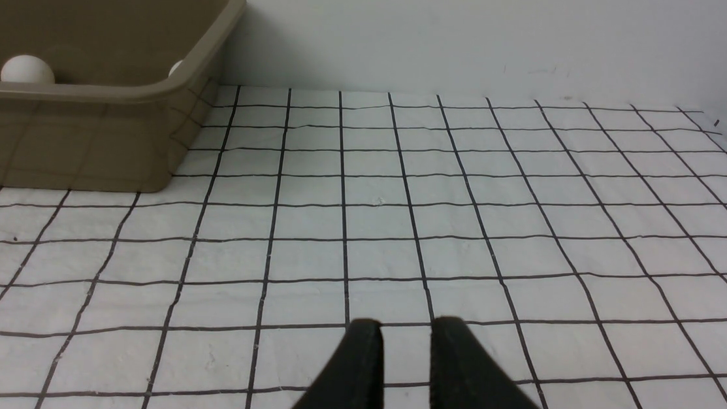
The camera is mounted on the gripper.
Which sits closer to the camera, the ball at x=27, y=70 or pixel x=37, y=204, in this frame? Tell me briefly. Pixel x=37, y=204 is in front.
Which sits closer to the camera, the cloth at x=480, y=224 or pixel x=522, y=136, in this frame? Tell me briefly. The cloth at x=480, y=224 is in front.
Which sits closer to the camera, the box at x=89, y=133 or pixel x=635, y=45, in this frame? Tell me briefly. The box at x=89, y=133 is in front.
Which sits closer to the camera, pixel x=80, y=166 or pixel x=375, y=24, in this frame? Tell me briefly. Pixel x=80, y=166 is in front.
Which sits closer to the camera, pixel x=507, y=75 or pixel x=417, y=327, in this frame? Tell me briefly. Pixel x=417, y=327 is in front.
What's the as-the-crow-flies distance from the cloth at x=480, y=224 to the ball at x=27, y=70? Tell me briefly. Straight line: 40.7 centimeters.
